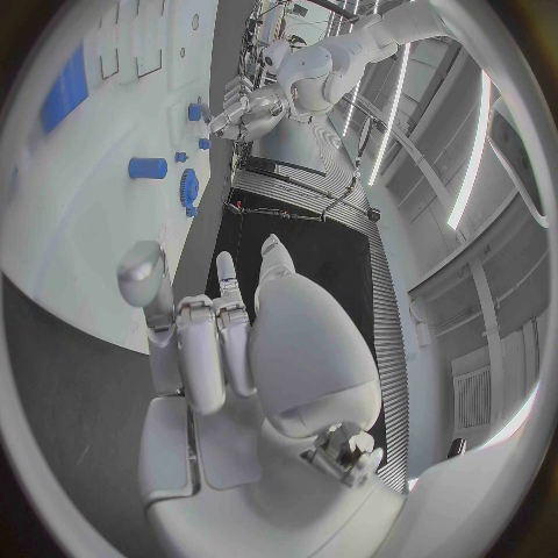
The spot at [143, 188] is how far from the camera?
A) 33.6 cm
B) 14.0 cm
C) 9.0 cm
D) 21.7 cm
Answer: B) 14.0 cm
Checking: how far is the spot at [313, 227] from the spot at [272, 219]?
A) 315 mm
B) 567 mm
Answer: A) 315 mm
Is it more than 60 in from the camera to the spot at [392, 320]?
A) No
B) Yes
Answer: A) No
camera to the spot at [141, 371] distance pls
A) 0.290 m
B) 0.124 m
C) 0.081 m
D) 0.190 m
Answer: D) 0.190 m
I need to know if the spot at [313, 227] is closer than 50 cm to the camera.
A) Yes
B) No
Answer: B) No
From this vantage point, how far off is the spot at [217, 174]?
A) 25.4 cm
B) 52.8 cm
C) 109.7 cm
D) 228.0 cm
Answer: B) 52.8 cm
